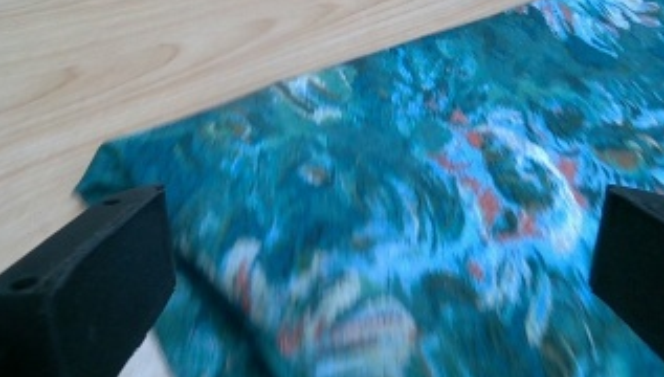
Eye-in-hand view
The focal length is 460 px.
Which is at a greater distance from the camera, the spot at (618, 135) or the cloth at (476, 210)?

the spot at (618, 135)

